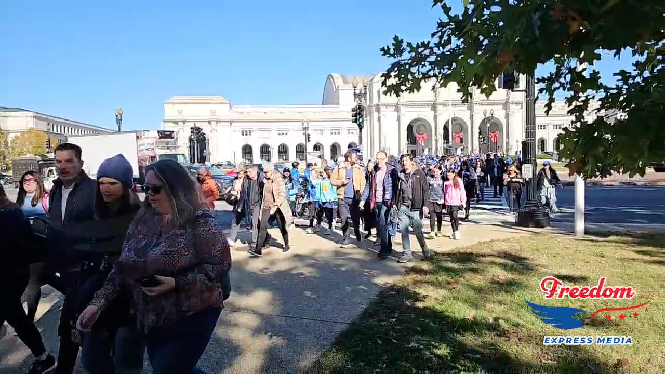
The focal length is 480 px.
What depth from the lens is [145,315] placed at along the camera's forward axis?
2.63 meters

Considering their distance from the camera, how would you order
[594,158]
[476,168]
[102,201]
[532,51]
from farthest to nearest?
1. [476,168]
2. [102,201]
3. [594,158]
4. [532,51]

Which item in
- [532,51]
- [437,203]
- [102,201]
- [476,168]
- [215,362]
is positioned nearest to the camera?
[532,51]

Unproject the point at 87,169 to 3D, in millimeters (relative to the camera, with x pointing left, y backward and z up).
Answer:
(11864, -23203, 868)

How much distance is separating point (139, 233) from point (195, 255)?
408mm

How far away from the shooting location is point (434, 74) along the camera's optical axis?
3.15 m

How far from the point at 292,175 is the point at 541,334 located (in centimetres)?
1065

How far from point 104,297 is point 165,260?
0.56 metres

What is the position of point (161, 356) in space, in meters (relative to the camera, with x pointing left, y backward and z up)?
(0.92, -2.58, -0.91)

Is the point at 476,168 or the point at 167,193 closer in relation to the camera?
the point at 167,193

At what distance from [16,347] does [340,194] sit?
7.04 metres

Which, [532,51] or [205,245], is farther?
[205,245]

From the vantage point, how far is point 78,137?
23688 millimetres

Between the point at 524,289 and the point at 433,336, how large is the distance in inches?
81.9

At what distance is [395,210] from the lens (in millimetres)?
8172

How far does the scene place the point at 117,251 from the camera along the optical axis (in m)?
3.25

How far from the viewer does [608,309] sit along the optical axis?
5.34 metres

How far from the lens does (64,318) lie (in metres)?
3.37

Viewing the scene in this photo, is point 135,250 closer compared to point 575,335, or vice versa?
point 135,250

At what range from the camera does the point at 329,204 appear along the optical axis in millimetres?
11422

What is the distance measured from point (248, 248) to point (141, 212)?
7.02 meters

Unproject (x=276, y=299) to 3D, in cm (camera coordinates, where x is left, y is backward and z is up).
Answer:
(70, -599, -141)

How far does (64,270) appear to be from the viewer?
3.45 metres
